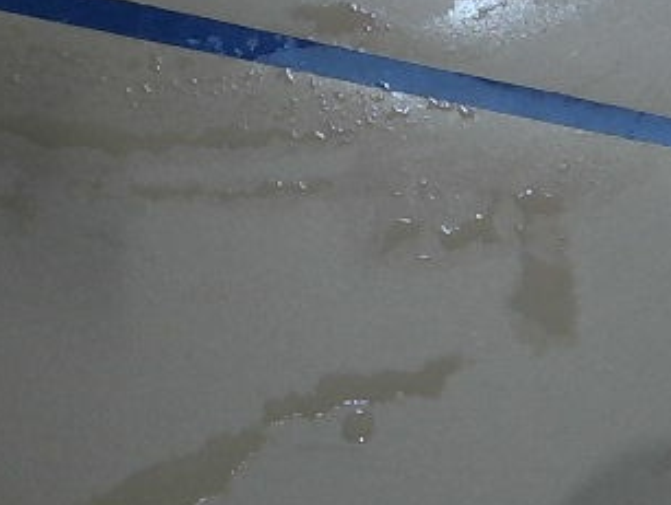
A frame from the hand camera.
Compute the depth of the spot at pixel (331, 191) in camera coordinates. 298 mm
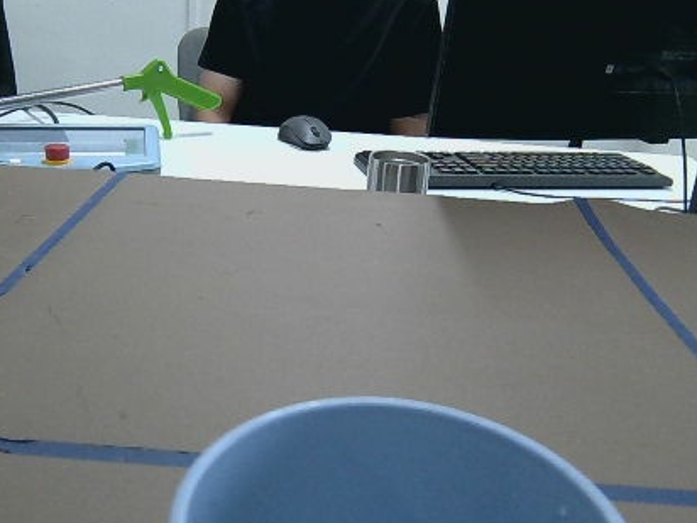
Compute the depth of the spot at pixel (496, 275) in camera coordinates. 533 mm
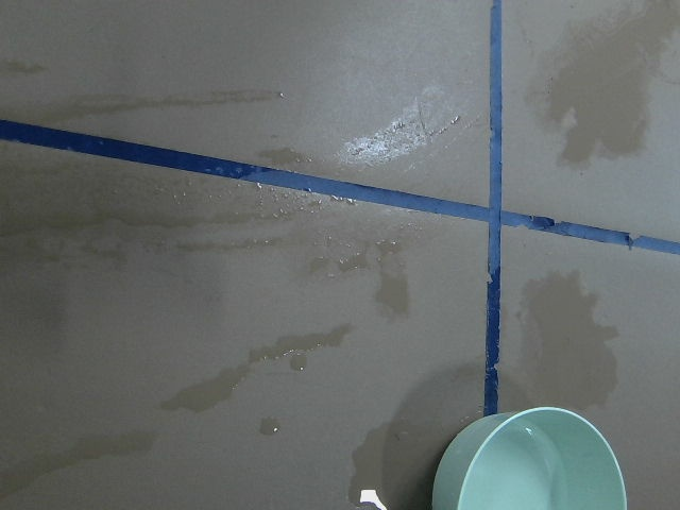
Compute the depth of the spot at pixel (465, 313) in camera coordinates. 324 mm
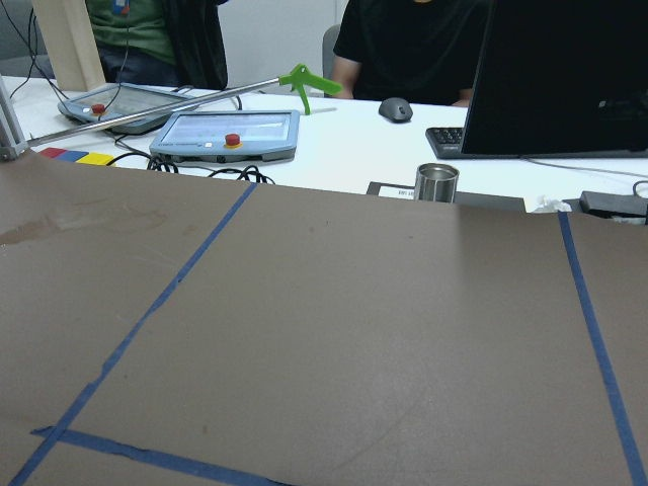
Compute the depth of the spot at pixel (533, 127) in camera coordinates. 627 mm
